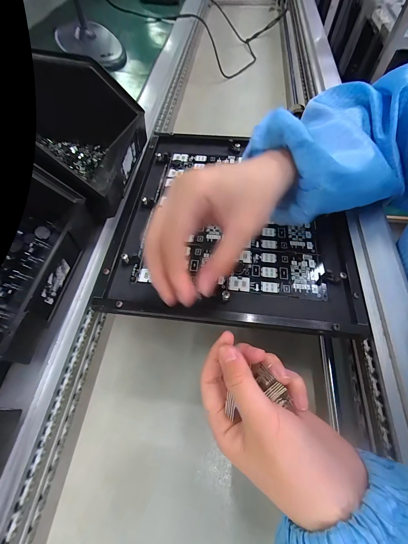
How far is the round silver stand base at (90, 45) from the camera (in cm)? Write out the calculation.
Edge pixels: (56, 28), (126, 58)
True span ≈ 15.8 cm
Span in the image = √((126 - 56)² + (58 - 28)²) = 76 px
Focal length ≈ 240 px
Depth = focal length × true span / span in the image = 240 × 15.8 / 76 = 49.9 cm
